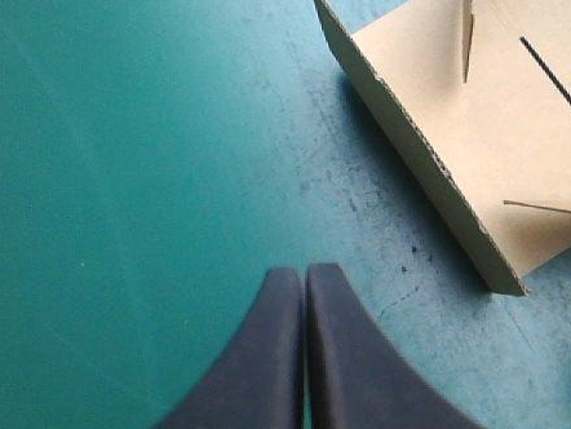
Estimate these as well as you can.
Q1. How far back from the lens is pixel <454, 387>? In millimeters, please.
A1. 365 mm

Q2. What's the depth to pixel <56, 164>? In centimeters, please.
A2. 43.6 cm

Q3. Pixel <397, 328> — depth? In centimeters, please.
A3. 37.6 cm

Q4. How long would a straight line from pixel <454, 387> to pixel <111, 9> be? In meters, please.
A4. 0.341 m

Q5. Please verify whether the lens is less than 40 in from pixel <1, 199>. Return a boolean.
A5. true

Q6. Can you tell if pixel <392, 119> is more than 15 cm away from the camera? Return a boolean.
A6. true

